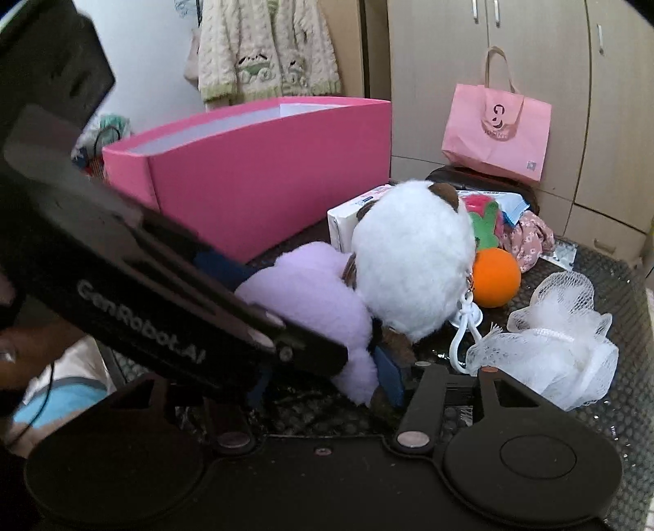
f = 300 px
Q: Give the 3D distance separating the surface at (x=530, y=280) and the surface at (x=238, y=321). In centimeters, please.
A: 23.2 centimeters
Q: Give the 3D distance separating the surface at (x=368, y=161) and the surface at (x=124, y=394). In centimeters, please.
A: 32.9 centimeters
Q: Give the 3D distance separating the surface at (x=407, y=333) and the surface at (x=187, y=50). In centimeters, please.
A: 174.1 centimeters
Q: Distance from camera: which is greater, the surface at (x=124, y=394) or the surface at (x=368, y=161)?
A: The surface at (x=368, y=161)
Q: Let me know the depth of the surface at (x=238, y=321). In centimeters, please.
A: 8.2 centimeters
